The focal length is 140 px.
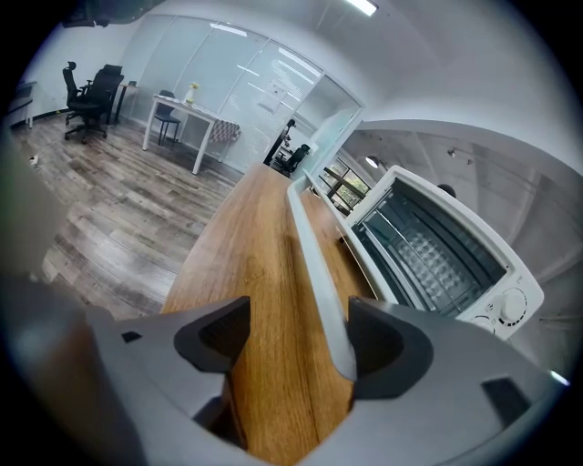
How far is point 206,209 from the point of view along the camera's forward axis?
4.086 ft

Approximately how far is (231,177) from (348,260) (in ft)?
7.480

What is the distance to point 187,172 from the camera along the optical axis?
146.5 cm

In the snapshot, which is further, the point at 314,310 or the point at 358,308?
the point at 314,310

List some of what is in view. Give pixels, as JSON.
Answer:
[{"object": "small white table", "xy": [178, 105]}]

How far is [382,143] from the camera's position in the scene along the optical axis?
4340 mm

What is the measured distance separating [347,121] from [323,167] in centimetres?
102.2

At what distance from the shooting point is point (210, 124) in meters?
1.199

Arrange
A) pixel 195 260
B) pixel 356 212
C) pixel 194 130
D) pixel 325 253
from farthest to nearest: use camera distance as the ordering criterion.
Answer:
pixel 194 130 > pixel 356 212 > pixel 325 253 > pixel 195 260

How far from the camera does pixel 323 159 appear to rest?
2482 millimetres

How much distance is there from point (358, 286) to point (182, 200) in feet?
5.136

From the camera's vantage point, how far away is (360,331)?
0.234 feet

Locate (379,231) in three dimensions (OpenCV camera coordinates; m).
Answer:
(0.283, 0.005, 0.418)

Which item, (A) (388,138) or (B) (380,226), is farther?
(A) (388,138)

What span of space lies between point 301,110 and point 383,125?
2717 millimetres

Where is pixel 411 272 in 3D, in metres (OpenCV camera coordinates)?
(0.383, 0.140, 0.362)

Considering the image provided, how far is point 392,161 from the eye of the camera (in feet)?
15.107

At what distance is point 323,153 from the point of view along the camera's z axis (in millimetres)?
2484
